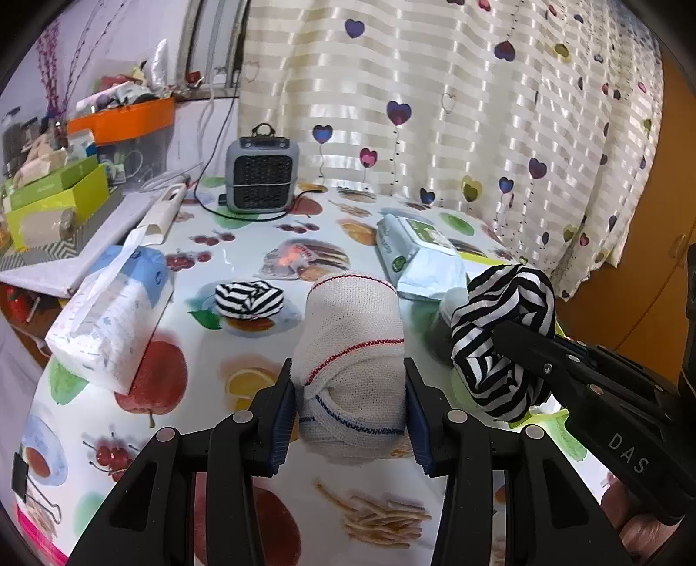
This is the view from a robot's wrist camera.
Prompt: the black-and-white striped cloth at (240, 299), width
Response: I'd say 3.8cm.

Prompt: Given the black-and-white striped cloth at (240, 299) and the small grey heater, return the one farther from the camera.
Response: Farther: the small grey heater

